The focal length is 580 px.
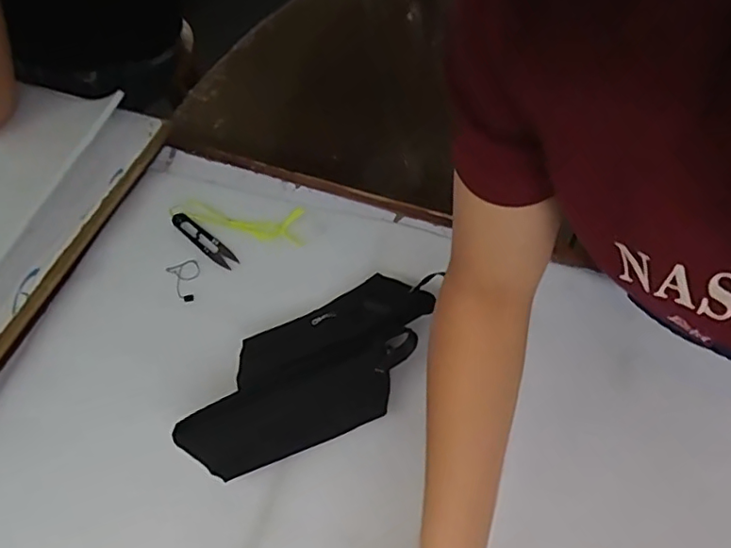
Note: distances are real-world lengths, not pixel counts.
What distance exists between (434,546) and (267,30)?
100.8 cm

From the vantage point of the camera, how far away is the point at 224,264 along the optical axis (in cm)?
65.6

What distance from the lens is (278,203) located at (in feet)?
2.287

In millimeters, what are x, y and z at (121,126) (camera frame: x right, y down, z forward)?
(-297, -179, 702)

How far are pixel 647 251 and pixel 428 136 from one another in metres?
1.356

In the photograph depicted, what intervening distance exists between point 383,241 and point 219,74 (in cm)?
61.7

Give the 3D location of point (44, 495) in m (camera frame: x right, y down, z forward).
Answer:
(-0.320, 0.221, 0.574)

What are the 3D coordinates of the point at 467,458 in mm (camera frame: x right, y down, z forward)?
(69, 125, 388)

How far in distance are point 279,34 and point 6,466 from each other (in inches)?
35.64

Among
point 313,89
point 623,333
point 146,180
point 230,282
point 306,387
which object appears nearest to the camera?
point 306,387

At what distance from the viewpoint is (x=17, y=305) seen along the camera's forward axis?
611 millimetres

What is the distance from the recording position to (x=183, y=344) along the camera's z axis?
24.99 inches

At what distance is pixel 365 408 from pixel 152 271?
11.67 inches

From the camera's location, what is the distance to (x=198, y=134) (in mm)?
1103

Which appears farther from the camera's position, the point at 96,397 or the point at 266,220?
the point at 266,220

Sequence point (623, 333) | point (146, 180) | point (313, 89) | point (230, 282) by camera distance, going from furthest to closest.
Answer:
point (313, 89) > point (146, 180) > point (230, 282) > point (623, 333)

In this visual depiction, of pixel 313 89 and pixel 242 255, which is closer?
pixel 242 255

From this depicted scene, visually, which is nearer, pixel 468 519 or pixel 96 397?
pixel 468 519

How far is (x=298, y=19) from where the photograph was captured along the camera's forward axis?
117.2cm

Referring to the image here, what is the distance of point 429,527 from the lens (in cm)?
39.3

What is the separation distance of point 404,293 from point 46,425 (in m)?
0.395

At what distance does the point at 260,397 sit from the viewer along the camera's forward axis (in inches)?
19.44

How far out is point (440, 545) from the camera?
38.7 cm
